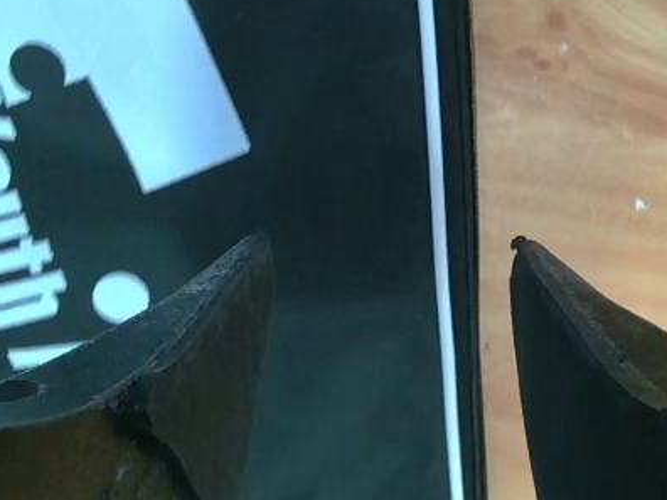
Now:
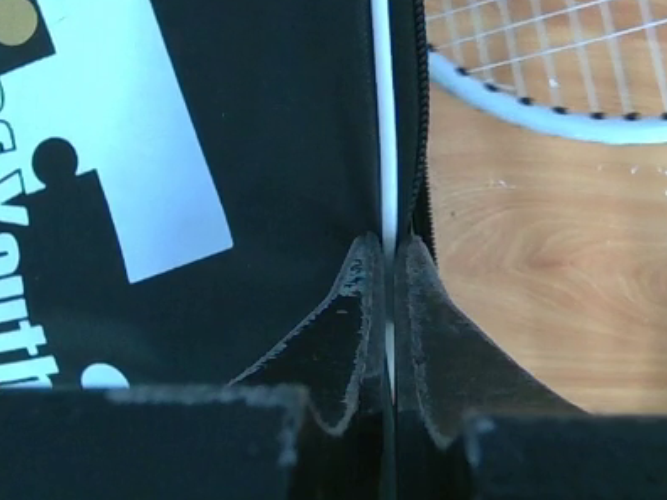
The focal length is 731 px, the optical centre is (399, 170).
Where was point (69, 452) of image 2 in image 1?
on the gripper
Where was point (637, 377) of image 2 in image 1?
out of view
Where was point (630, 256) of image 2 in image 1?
out of view
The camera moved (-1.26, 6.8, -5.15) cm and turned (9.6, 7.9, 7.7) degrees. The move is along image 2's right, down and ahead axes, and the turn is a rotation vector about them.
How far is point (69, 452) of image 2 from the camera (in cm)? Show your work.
In image 1: it moves with the camera, so can't triangulate
Depth ~ 3.2 cm
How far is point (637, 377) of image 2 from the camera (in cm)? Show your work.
In image 1: out of view, so can't triangulate
Depth ~ 28.2 cm
